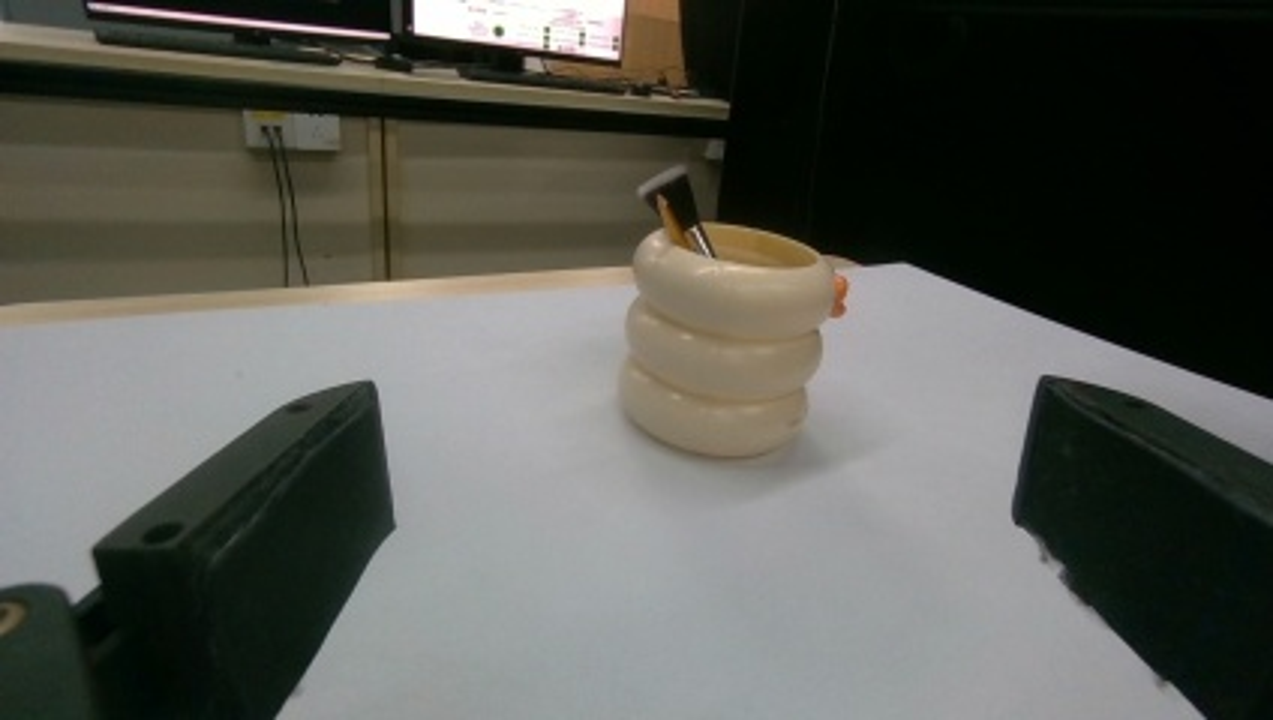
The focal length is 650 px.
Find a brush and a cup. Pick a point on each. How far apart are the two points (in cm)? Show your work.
Brush: pixel (686, 220), depth ≈ 32.7 cm
Cup: pixel (731, 310), depth ≈ 28.9 cm
Difference across the image ≈ 5.1 cm
Depth difference = 32.7 − 28.9 = 3.8 cm
Straight-line distance = √(difference across the image² + depth difference²) = √(5.1² + 3.8²) = 6.4 cm
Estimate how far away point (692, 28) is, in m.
2.10
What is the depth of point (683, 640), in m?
0.22
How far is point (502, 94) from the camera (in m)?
1.20
